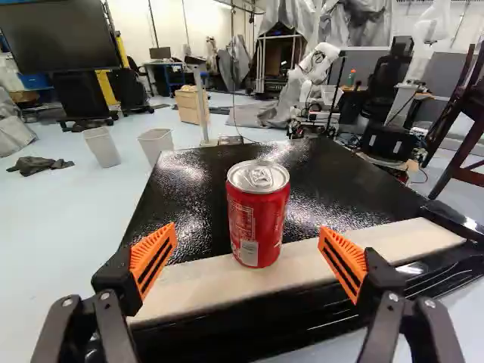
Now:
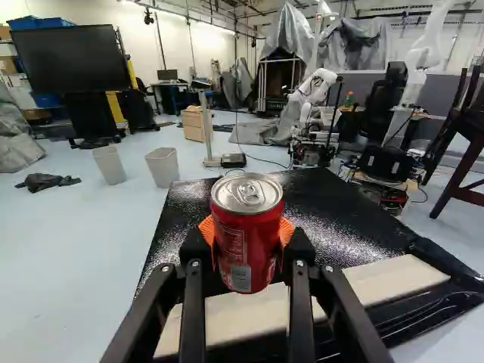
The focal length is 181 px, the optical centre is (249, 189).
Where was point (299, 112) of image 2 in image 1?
[298, 91]
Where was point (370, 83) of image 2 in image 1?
[374, 60]
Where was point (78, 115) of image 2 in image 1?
[67, 96]
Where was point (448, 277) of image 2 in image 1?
[464, 239]
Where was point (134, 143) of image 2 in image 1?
[127, 124]
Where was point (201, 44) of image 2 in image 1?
[195, 20]
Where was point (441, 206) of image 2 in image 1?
[441, 186]
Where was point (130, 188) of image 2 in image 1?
[125, 171]
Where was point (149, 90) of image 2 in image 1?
[141, 70]
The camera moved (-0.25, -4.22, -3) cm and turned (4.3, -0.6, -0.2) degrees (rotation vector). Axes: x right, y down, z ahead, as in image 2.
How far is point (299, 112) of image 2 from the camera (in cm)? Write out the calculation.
Same point in image 1: (298, 91)
Lens distortion: small
Corrected for the turn = (298, 91) rotated by (-4.3, 0.6, 0.2) degrees = (299, 108)
Disparity in y = 108 − 112 = -4 px, too small to triangulate
Depth ≈ 268.9 cm
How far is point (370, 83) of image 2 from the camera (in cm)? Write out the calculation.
Same point in image 1: (374, 60)
Lens distortion: small
Corrected for the turn = (374, 60) rotated by (-4.3, 0.6, 0.2) degrees = (371, 79)
Disparity in y = 79 − 83 = -4 px, too small to triangulate
Depth ≈ 267.5 cm
